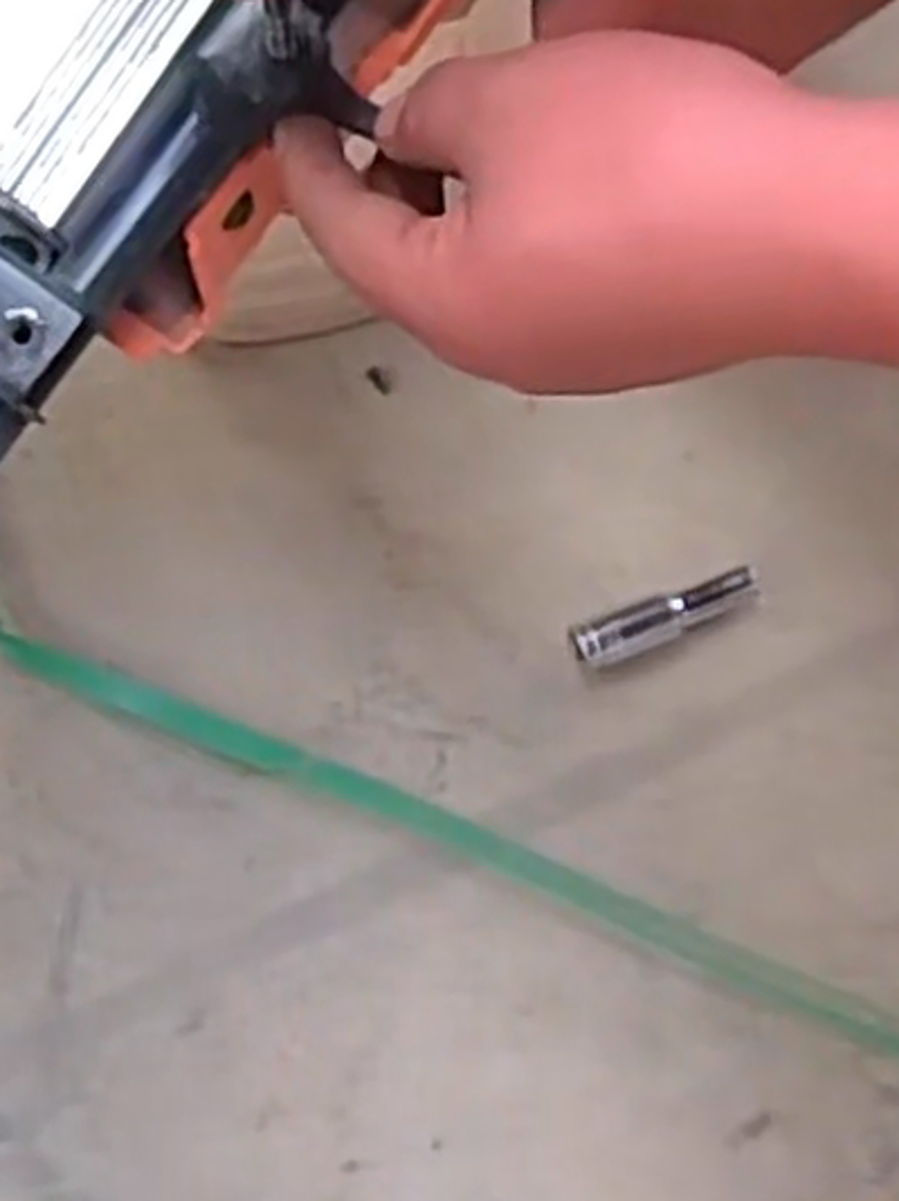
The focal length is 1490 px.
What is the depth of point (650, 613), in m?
0.607
